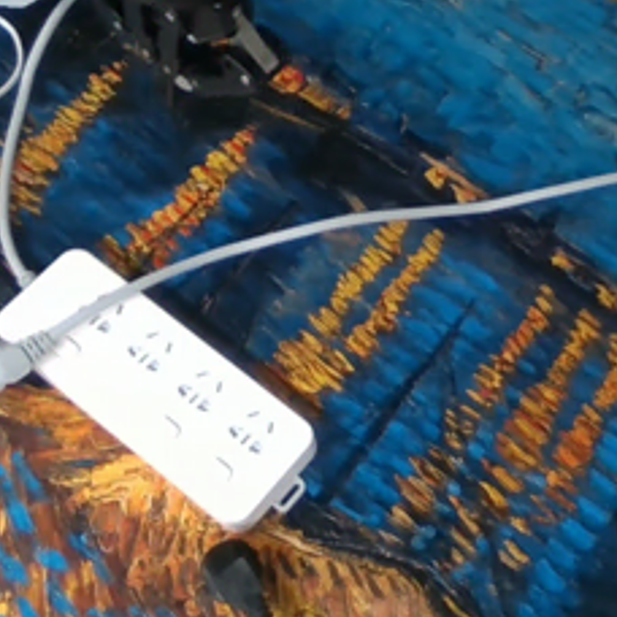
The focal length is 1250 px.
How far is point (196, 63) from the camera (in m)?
0.619
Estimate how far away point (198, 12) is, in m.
0.568
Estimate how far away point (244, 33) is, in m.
0.575
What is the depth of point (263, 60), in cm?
58.1
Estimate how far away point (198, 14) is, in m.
0.569
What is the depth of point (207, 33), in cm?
57.8
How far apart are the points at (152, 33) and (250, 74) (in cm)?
6.9
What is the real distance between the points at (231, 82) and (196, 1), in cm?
5.9
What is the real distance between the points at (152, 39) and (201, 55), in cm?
2.5
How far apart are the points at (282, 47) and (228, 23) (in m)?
0.032
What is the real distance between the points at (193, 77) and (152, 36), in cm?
2.8
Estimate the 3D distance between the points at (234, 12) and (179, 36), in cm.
3.4
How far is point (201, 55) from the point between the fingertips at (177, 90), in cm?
5.5
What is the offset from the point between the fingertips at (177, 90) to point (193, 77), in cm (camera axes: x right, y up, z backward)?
2.1, 0.3, 5.4
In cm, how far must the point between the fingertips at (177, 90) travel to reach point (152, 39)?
5.9
